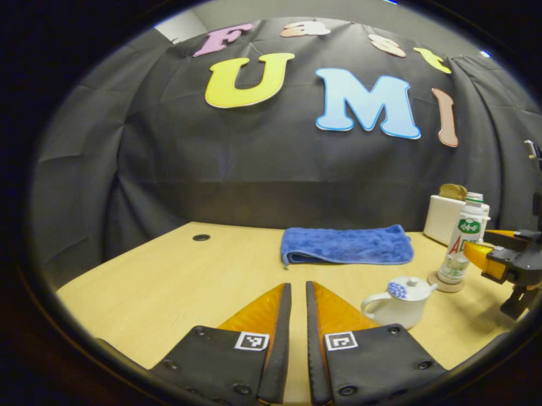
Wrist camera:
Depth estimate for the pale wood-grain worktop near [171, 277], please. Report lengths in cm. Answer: About 30.1 centimeters.
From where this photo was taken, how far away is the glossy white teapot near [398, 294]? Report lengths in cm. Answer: About 14.7 centimeters.
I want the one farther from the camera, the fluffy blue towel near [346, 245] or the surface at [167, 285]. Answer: The fluffy blue towel near [346, 245].
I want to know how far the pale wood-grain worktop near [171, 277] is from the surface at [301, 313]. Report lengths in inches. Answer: About 10.4 inches.
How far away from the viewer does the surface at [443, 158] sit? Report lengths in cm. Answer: About 43.2 centimeters.
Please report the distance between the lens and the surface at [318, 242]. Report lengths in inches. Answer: About 17.4 inches.
